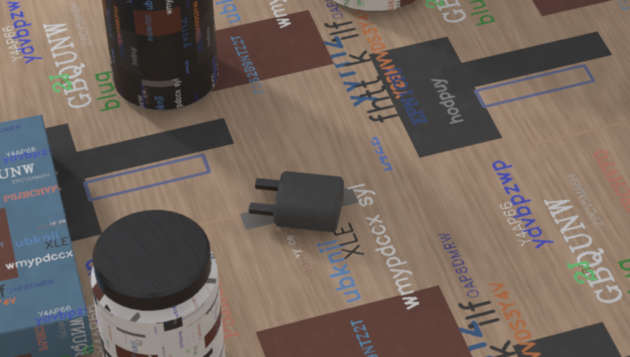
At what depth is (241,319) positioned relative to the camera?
1.141 meters

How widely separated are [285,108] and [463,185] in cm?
14.0

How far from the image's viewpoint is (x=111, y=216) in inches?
47.39

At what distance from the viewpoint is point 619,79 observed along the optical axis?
4.210 ft

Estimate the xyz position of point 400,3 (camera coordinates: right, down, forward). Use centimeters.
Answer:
(6.2, -12.6, 132.9)

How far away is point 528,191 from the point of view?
47.68 inches

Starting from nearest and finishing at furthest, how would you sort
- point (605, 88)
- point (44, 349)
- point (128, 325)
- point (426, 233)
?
point (128, 325) < point (44, 349) < point (426, 233) < point (605, 88)

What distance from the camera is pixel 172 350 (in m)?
1.047

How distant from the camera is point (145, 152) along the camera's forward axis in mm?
1244

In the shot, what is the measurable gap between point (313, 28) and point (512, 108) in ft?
0.529

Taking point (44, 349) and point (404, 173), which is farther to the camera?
point (404, 173)

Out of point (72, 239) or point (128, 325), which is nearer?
point (128, 325)

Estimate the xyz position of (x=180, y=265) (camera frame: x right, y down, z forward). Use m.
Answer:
(-0.075, 0.049, 1.029)

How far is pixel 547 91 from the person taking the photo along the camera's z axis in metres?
1.276

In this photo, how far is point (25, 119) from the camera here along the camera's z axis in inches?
47.89

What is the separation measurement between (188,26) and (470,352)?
290mm

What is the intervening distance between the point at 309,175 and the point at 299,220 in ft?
0.109

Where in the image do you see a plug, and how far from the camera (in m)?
[303,201], 1.180 m
